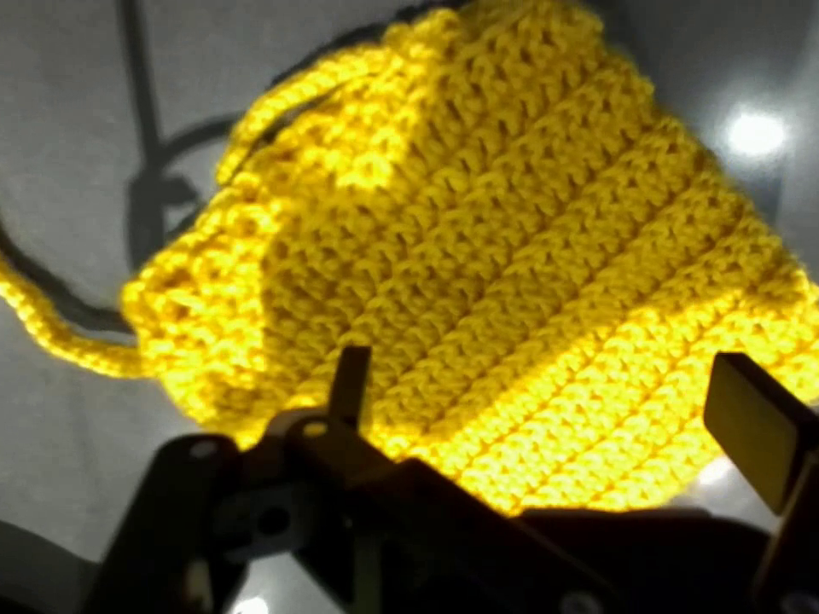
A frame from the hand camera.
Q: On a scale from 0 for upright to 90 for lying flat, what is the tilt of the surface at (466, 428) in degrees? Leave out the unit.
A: 87
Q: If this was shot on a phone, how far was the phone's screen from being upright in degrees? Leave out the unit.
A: 71
